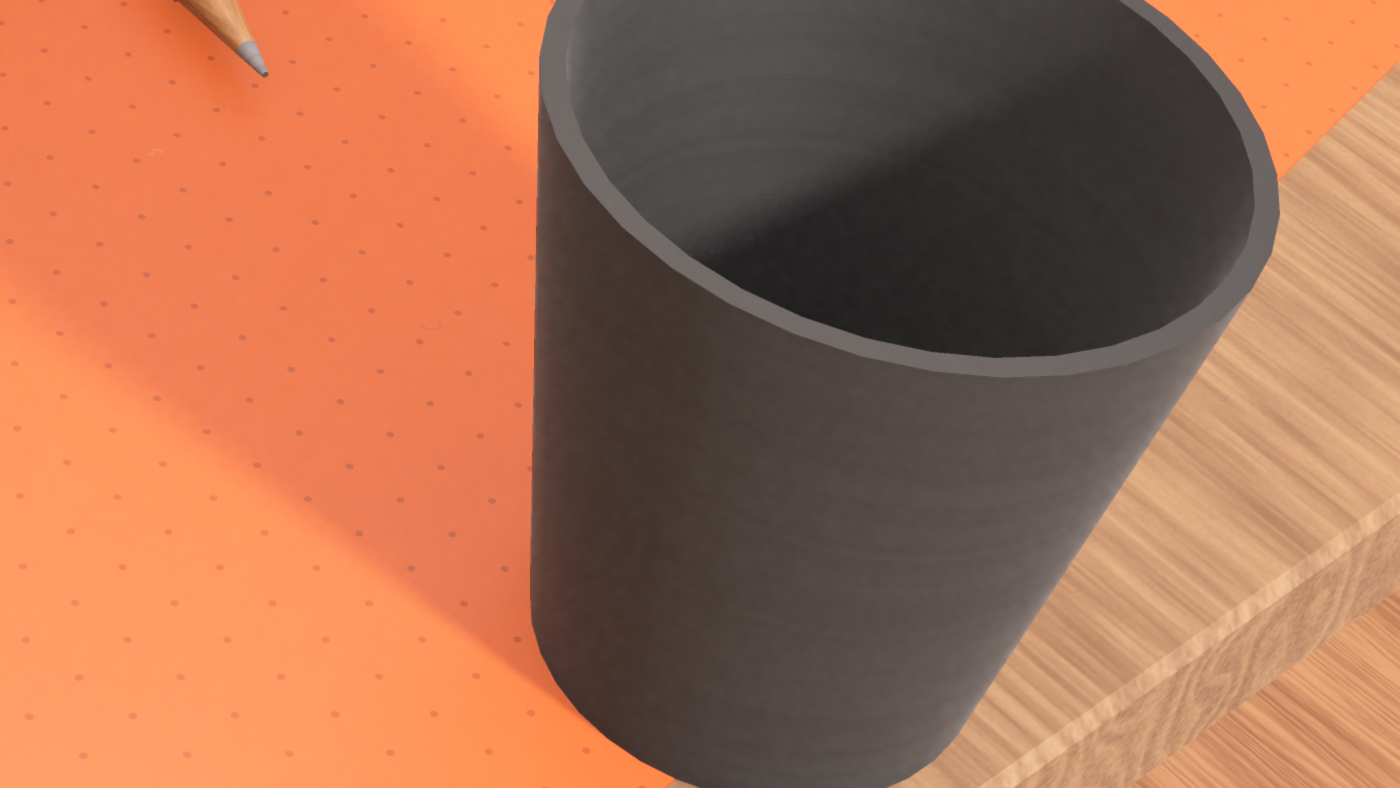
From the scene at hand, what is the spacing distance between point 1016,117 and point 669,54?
0.046 meters

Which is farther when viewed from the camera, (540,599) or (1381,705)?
(1381,705)

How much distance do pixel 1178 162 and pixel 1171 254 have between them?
0.037 feet

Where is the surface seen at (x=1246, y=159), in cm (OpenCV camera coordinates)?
(6.4, -2.7, 37.6)

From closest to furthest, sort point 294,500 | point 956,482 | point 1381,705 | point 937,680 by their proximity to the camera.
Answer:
point 956,482, point 937,680, point 294,500, point 1381,705

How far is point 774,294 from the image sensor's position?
16.89 inches

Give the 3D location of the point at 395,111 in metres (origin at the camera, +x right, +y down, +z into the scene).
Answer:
(-0.046, -0.043, 0.490)

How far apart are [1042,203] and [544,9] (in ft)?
0.433

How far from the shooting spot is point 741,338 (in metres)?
0.342

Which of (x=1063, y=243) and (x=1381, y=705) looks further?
(x=1381, y=705)

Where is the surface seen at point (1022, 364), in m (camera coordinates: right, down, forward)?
(0.034, -0.003, 0.341)

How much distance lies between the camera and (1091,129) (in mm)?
402

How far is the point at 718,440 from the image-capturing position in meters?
0.355

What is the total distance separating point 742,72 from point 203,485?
0.296ft

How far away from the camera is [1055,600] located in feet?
1.452

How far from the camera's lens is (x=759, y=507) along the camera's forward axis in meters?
0.360

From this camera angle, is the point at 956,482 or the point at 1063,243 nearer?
the point at 956,482

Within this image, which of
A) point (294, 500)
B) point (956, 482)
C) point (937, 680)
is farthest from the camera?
point (294, 500)

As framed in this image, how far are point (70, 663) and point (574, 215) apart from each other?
3.71 inches

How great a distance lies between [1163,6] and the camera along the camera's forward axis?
1.813 ft

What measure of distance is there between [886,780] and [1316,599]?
9.1 centimetres

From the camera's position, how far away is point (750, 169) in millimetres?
417

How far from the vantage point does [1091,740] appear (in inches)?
16.97
